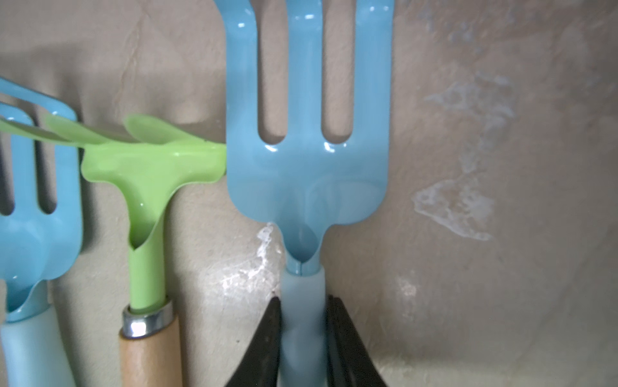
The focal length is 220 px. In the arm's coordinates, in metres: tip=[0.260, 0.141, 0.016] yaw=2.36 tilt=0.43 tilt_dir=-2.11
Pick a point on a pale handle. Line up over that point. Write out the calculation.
Pale handle: pixel (302, 338)
Spot straight below the gripper: (307, 316)
Error right in the picture ≈ 0.000 m
Error up in the picture ≈ 0.000 m
Picture right, in the arm's axes = (cos(yaw), sin(yaw)) = (cos(2.36), sin(2.36)) = (-0.710, 0.704)
Picture up, in the arm's axes = (-sin(yaw), cos(yaw)) = (-0.704, -0.710)
Move = error right * picture right + error up * picture up = 0.000 * (-0.710, 0.704) + 0.000 * (-0.704, -0.710) = (0.000, 0.000) m
Goal = tip + move = (0.260, 0.141) + (0.000, 0.000) = (0.260, 0.141) m
Distance to move = sqrt(0.000^2 + 0.000^2) = 0.000 m
Lined up before the move (within 0.02 m)? 0.000 < 0.02, so yes
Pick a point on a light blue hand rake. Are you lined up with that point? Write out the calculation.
Light blue hand rake: pixel (307, 174)
Spot straight below the gripper: (307, 316)
Error right in the picture ≈ 0.000 m
Error up in the picture ≈ 0.057 m
Picture right, in the arm's axes = (cos(yaw), sin(yaw)) = (cos(2.36), sin(2.36)) = (-0.710, 0.704)
Picture up, in the arm's axes = (-sin(yaw), cos(yaw)) = (-0.704, -0.710)
Move = error right * picture right + error up * picture up = 0.000 * (-0.710, 0.704) + 0.057 * (-0.704, -0.710) = (-0.040, -0.040) m
Goal = tip + move = (0.260, 0.141) + (-0.040, -0.040) = (0.220, 0.101) m
Distance to move = sqrt((-0.040)^2 + (-0.040)^2) = 0.057 m
Lined up (within 0.02 m)? 0.057 >= 0.02, so no
